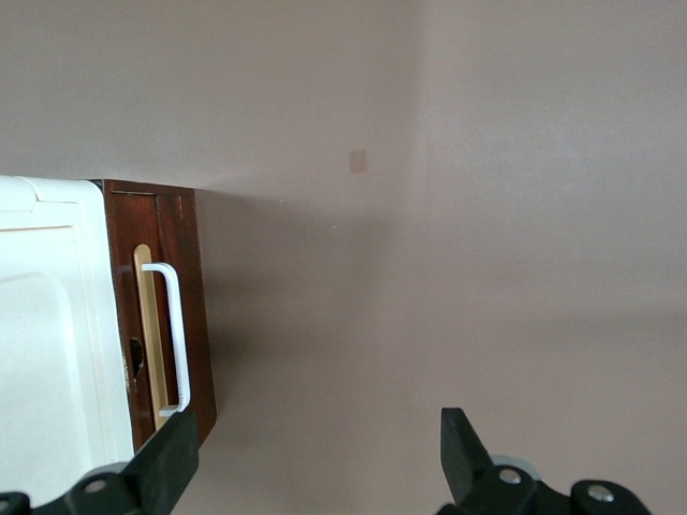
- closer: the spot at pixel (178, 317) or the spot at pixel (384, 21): the spot at pixel (178, 317)
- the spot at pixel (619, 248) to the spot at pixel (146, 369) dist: 63 cm
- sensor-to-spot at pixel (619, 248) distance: 58 cm
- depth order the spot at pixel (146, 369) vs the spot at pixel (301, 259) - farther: the spot at pixel (301, 259)
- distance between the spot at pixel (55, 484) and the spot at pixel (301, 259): 37 cm
